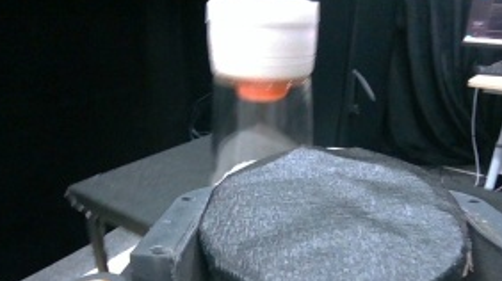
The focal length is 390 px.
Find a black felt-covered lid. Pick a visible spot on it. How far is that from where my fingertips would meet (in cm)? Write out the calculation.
Where the fingertips would meet: pixel (321, 210), depth ≈ 11.2 cm
Black felt-covered lid: pixel (330, 219), depth ≈ 6.5 cm
Ahead = object depth - fingertip depth = 6.5 - 11.2 = -4.7 cm
Right of the fingertips ≈ -0.2 cm
Down from the fingertips ≈ -0.1 cm
Distance = √(ahead² + right² + down²) = √((-4.7)² + (-0.2)² + (-0.1)²) = 4.7 cm
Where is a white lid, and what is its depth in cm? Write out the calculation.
Position in the image: (262, 25)
Edge pixels: (209, 36), (316, 39)
Span in the image = √((316 - 209)² + (39 - 36)²) = 107 px
Actual span ≈ 5.4 cm
Depth = focal length × actual span / span in the image = 390 × 5.4 / 107 = 19.7 cm
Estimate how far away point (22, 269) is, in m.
1.143
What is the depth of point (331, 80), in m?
1.668
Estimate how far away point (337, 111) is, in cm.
171.3
